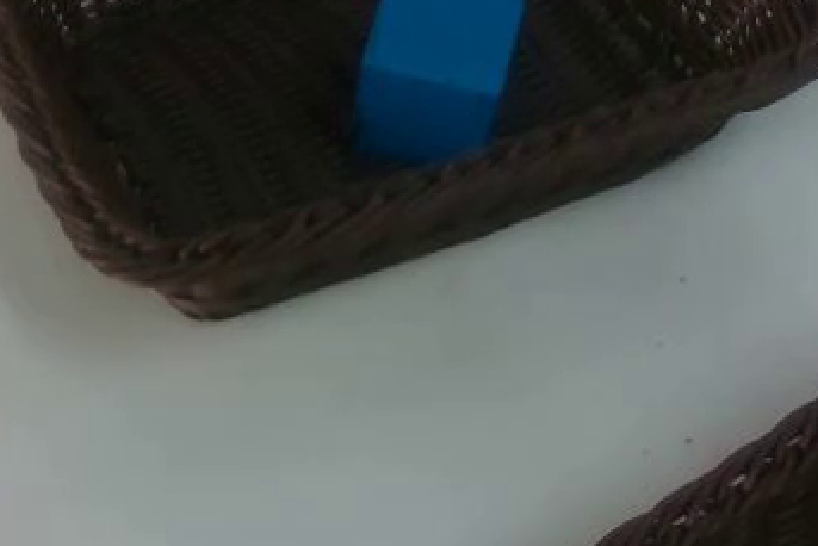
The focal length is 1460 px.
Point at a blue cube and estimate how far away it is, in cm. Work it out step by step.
Position in the image: (447, 25)
Edge pixels: (366, 50), (505, 85)
Span in the image = √((505 - 366)² + (85 - 50)²) = 143 px
Physical span ≈ 4.9 cm
Depth = focal length · physical span / span in the image = 1460 · 4.9 / 143 = 50.0 cm
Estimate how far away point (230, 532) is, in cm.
48.1
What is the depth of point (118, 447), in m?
0.50
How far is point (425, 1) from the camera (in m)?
0.52
